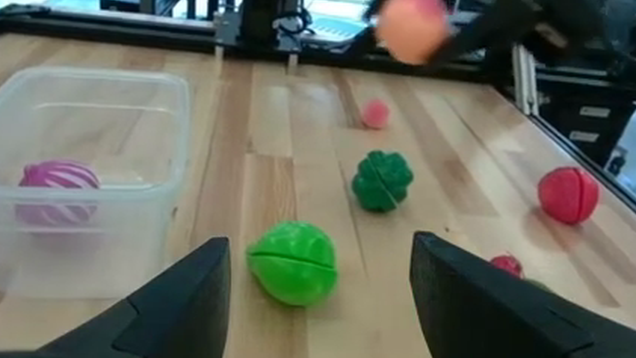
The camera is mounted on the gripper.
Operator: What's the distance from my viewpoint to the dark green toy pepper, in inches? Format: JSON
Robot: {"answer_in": 15.4}
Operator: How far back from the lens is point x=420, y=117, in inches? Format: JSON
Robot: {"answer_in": 24.3}
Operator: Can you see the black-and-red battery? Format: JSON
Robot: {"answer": false}
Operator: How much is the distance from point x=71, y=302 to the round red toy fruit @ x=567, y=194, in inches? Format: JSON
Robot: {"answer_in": 15.5}
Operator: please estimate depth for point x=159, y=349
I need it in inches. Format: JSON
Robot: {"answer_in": 2.4}
